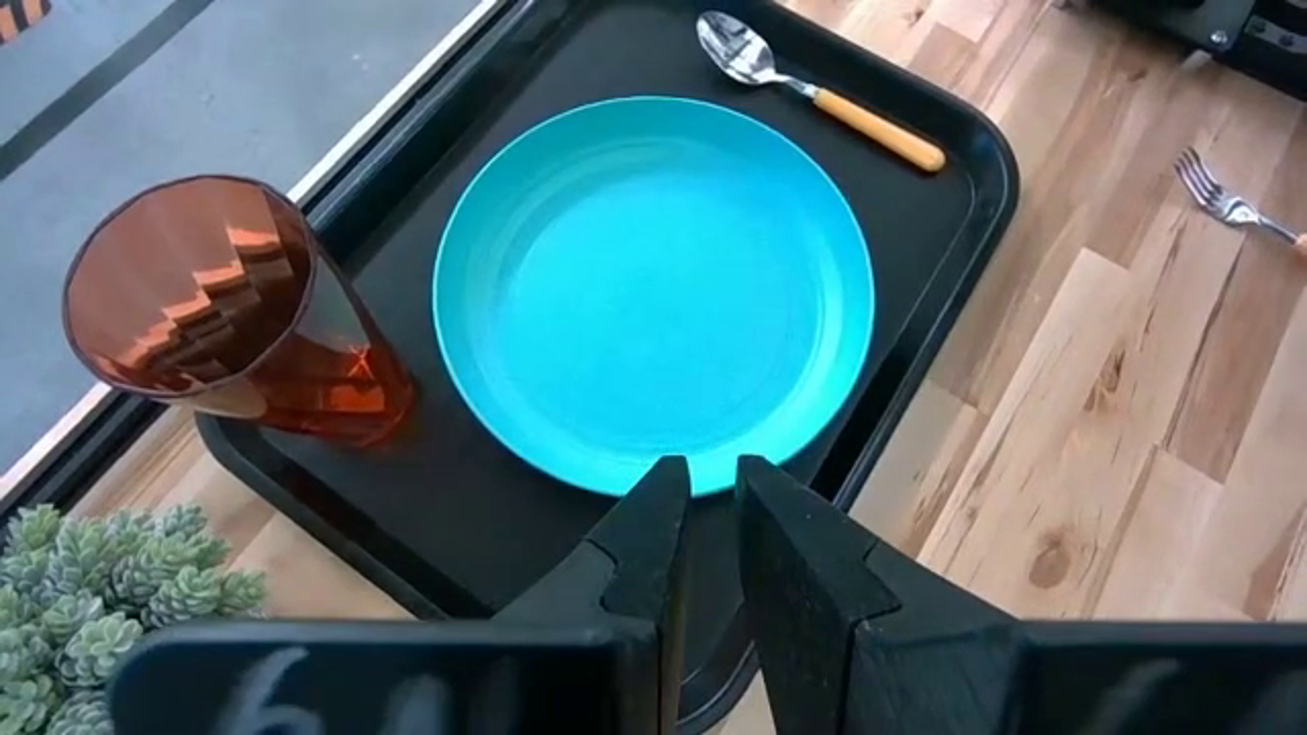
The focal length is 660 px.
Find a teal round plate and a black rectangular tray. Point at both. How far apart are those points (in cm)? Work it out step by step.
Teal round plate: at (656, 292), depth ≈ 41.1 cm
Black rectangular tray: at (433, 509), depth ≈ 36.8 cm
Gap across the image ≈ 17.6 cm
Depth gap = 41.1 − 36.8 = 4.3 cm
Total distance = √(gap across the image² + depth gap²) = √(17.6² + 4.3²) = 18.1 cm
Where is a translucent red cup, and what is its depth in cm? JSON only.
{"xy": [219, 323], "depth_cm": 29.4}
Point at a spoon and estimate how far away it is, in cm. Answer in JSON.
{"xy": [738, 50], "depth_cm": 46.0}
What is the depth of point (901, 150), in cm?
44.9
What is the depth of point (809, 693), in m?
0.071
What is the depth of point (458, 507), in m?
0.369
